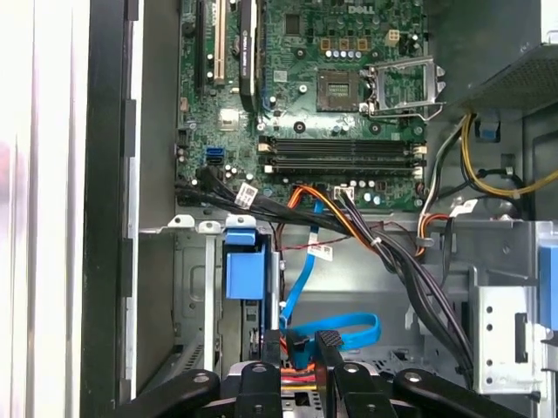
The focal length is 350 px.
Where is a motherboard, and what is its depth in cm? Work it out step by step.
Pixel: (282, 76)
Edges: (179, 103), (405, 105)
Apparent size = √((405 - 179)² + (105 - 103)²) = 226 px
Actual size ≈ 21.7 cm
Depth = focal length × actual size / apparent size = 350 × 21.7 / 226 = 33.6 cm
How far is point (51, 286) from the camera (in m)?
0.354
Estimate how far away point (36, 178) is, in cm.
35.7
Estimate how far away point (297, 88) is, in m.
0.343
